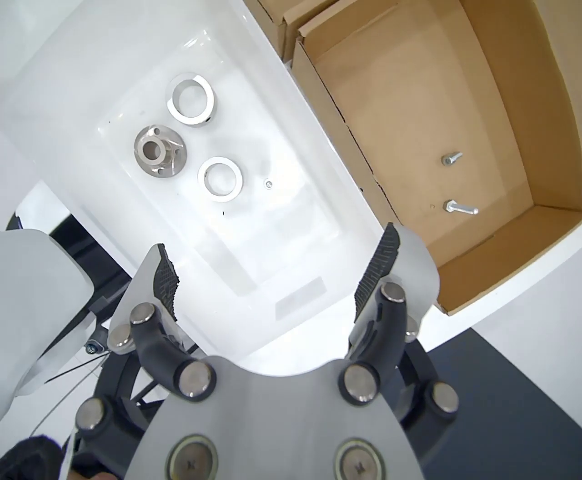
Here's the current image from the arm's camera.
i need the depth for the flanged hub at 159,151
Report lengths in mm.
227
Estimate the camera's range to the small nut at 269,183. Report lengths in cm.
25.7
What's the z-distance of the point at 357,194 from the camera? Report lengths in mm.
168
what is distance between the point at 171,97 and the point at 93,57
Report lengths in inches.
3.9
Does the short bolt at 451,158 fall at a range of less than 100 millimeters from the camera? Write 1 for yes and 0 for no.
0
